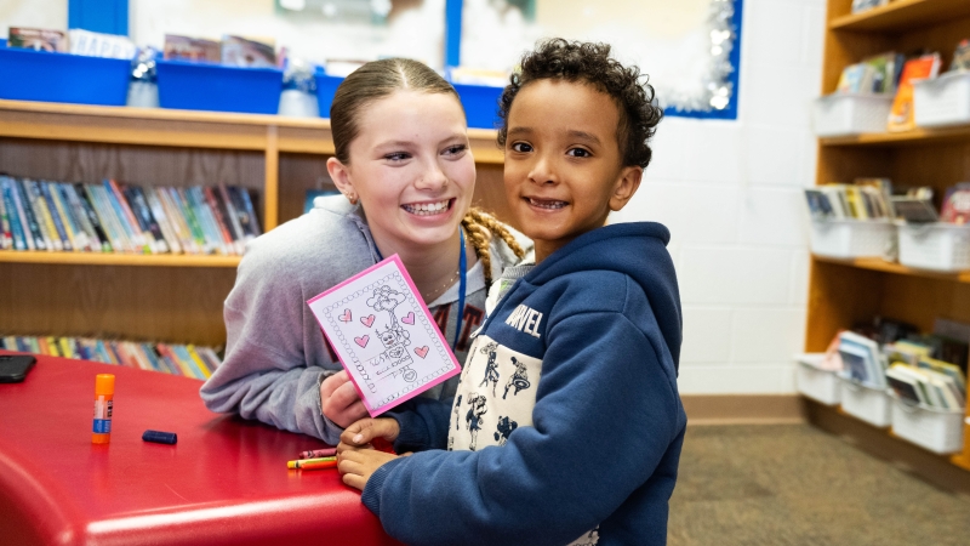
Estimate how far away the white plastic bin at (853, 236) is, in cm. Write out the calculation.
Edges: (809, 238), (897, 239)
Real size ≈ 32.2 cm
Size in the image = sqrt((897 - 809)^2 + (239 - 238)^2) = 88 px
Focal length ≈ 770 px
Depth = focal length * real size / size in the image = 770 * 32.2 / 88 = 281.8 cm
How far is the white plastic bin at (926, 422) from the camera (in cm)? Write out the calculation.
Edges: (891, 420), (962, 435)
Real size ≈ 23.2 cm
Size in the image = sqrt((962 - 891)^2 + (435 - 420)^2) = 73 px
Depth = focal length * real size / size in the image = 770 * 23.2 / 73 = 244.7 cm
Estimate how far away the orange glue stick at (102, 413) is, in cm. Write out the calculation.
Edges: (105, 373), (100, 443)
Real size ≈ 8.9 cm
Size in the image = sqrt((105 - 100)^2 + (443 - 373)^2) = 70 px
Depth = focal length * real size / size in the image = 770 * 8.9 / 70 = 97.9 cm
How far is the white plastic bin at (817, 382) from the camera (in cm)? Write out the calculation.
Edges: (822, 352), (822, 403)
Real size ≈ 20.2 cm
Size in the image = 403 - 352 = 51 px
Depth = focal length * real size / size in the image = 770 * 20.2 / 51 = 305.0 cm
